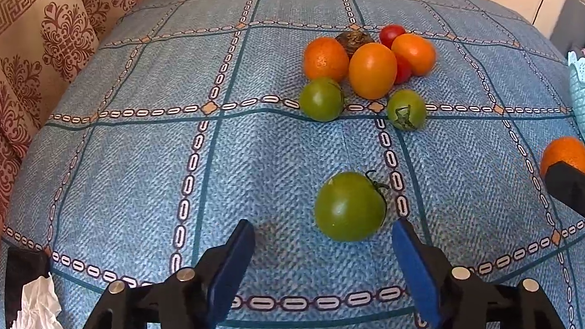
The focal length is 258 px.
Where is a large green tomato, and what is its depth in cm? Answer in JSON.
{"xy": [349, 206], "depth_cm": 11.1}
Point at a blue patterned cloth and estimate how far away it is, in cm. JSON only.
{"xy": [159, 172], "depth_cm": 14.1}
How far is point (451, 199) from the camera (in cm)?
14.5
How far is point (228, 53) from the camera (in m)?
0.217
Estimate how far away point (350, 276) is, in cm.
11.9
